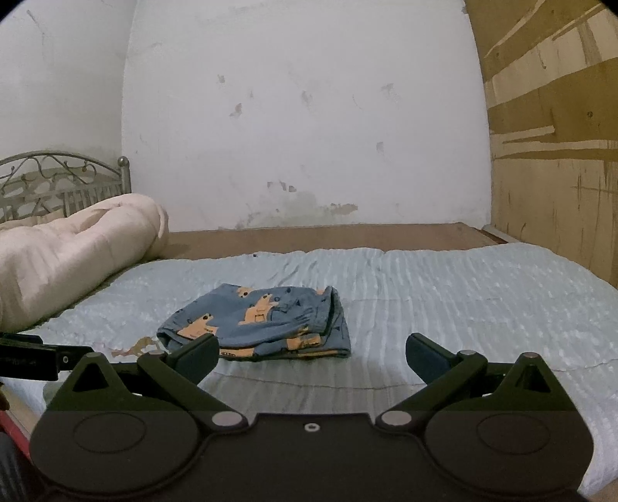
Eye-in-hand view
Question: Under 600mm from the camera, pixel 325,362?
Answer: yes

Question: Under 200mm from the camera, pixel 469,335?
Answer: no

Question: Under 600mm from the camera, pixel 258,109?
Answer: no

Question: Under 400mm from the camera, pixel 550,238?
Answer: no

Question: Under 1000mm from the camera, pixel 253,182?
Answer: no

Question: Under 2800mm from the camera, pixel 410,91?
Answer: yes

